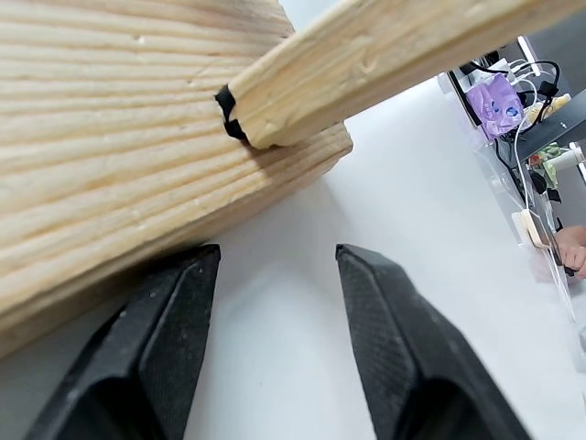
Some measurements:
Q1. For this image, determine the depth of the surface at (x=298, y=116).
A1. It's 7.7 cm away.

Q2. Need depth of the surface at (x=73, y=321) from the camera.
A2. 7.5 cm, roughly.

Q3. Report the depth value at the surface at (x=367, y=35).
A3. It's about 6.0 cm away.

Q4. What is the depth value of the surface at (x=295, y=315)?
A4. Maybe 11.5 cm.

